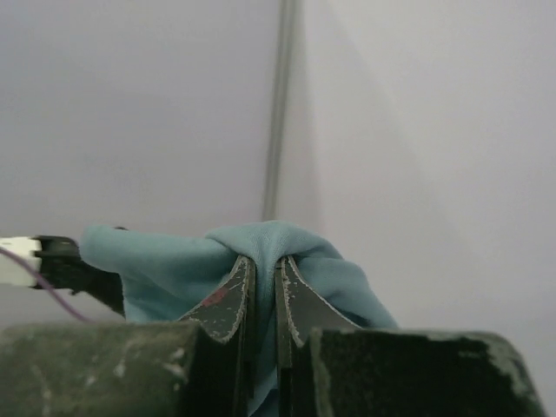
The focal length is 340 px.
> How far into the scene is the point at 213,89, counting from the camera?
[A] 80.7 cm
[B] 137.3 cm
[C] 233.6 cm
A
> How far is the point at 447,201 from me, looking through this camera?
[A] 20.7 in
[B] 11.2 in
A
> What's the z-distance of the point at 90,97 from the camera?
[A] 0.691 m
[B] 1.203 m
A
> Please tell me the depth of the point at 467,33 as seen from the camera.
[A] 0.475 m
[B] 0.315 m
A
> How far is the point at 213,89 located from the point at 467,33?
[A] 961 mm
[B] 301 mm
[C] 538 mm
C
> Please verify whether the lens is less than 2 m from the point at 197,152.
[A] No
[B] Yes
B
